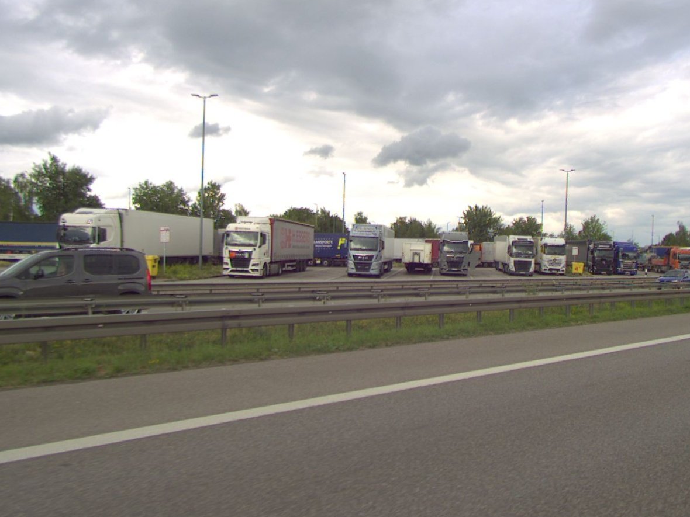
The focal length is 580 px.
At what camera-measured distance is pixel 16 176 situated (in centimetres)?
7629

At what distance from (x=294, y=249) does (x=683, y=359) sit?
125 feet

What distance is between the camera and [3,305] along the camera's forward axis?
11364mm

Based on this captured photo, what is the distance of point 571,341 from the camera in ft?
36.3

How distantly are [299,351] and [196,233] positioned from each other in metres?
37.1

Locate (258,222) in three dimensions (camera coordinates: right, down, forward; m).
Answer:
(-5.90, -2.38, 39.90)

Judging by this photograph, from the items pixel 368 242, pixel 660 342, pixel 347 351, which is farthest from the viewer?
pixel 368 242

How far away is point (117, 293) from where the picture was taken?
15.0m

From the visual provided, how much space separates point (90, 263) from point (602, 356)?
11.9 metres

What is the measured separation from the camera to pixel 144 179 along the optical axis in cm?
8113

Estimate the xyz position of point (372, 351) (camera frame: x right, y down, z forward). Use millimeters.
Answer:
(465, 1532, 9821)

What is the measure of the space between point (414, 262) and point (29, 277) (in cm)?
4273

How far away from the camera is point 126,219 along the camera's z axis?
35363 millimetres

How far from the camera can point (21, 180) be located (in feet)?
251

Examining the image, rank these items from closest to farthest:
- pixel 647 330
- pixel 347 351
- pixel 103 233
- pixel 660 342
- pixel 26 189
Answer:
1. pixel 347 351
2. pixel 660 342
3. pixel 647 330
4. pixel 103 233
5. pixel 26 189

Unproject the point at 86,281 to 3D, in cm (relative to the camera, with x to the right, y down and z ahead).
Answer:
(-636, 56, 1454)

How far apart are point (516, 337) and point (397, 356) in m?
3.57

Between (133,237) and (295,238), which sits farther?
(295,238)

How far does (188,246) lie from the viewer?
43903 mm

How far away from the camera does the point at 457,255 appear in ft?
168

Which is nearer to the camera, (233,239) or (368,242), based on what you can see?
(233,239)

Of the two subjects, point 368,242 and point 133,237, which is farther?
point 368,242

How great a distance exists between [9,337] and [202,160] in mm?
34827
